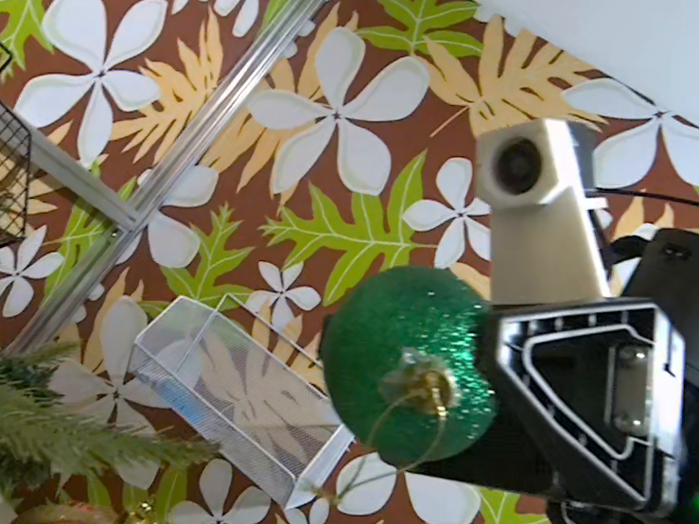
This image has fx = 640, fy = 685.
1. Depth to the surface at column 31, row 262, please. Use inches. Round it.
33 inches or so.
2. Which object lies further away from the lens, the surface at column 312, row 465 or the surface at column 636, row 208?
The surface at column 636, row 208 sits farther back.
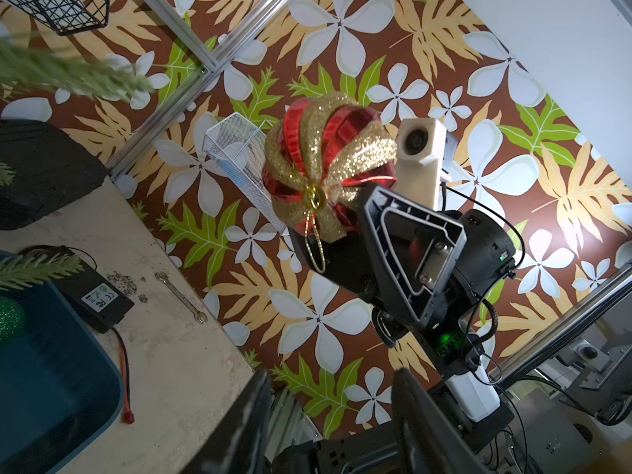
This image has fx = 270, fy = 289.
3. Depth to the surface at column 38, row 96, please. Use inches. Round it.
21 inches or so.
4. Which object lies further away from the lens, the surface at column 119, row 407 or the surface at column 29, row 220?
The surface at column 29, row 220 sits farther back.
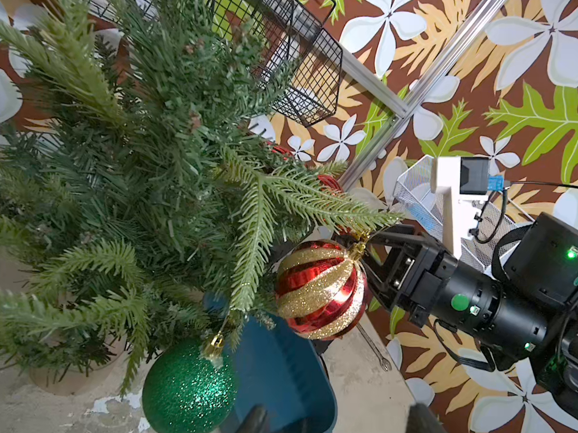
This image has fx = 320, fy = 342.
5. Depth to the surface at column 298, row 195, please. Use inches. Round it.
8 inches or so.
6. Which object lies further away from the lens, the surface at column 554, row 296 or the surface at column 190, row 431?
The surface at column 554, row 296 sits farther back.
